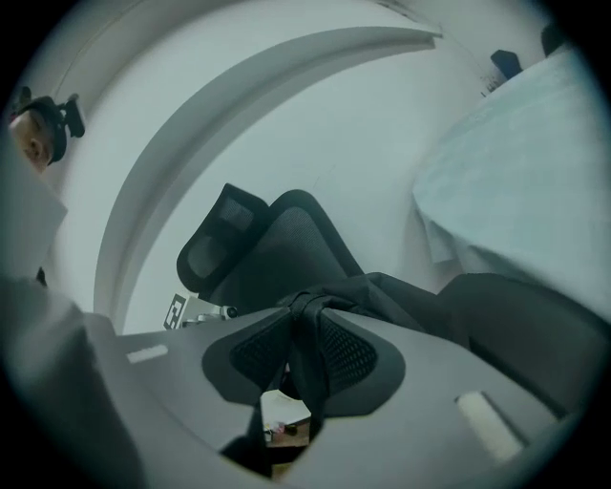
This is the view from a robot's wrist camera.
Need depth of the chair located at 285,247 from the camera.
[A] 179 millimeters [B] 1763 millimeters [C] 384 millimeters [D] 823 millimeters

[C] 384 millimeters

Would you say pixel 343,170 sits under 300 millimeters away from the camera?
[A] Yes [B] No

[B] No

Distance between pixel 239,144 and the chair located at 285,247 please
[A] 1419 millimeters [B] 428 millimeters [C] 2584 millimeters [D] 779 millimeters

[B] 428 millimeters

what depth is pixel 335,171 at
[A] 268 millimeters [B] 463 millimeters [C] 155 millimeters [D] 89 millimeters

[B] 463 millimeters

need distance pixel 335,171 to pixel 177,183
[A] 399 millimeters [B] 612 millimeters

[B] 612 millimeters

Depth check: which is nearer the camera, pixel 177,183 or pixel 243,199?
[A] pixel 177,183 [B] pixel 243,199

[B] pixel 243,199

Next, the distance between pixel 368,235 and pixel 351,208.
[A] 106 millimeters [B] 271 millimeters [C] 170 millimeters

[A] 106 millimeters

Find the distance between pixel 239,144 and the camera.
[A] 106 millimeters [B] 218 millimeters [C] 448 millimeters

[C] 448 millimeters

